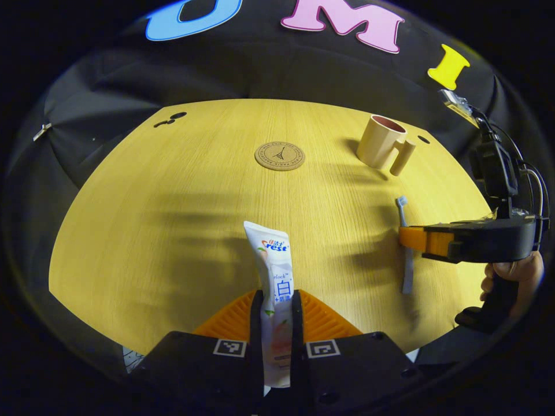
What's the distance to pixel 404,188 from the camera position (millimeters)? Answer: 285 millimeters
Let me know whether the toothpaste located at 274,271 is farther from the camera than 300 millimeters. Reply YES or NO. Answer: NO
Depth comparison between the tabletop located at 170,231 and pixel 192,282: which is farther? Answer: The tabletop located at 170,231
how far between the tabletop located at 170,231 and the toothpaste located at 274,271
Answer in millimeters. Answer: 162 millimeters
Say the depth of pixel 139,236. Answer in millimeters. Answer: 199 millimeters
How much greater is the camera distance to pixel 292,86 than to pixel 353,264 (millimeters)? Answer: 270 millimeters
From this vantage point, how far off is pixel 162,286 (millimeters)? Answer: 165 millimeters
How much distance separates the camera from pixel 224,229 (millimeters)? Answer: 221 millimeters
